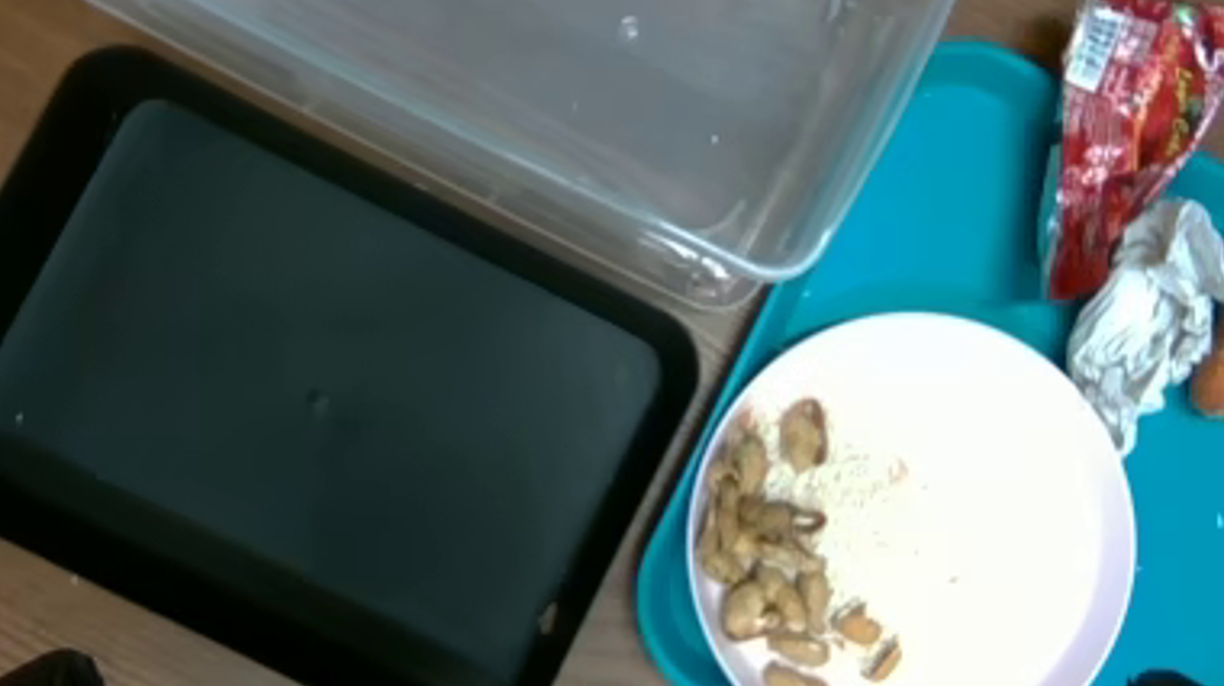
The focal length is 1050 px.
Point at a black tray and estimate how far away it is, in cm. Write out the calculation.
Pixel: (265, 388)
Endpoints: (178, 620), (397, 183)
Size in pixels = √((397 − 178)² + (620 − 183)²) = 489 px
True size ≈ 19.8 cm
Depth = focal length × true size ÷ size in pixels = 1050 × 19.8 ÷ 489 = 42.5 cm
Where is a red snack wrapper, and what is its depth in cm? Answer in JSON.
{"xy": [1151, 62], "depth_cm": 42.4}
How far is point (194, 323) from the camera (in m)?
0.428
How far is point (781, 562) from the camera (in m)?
0.422
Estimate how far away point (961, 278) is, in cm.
45.2
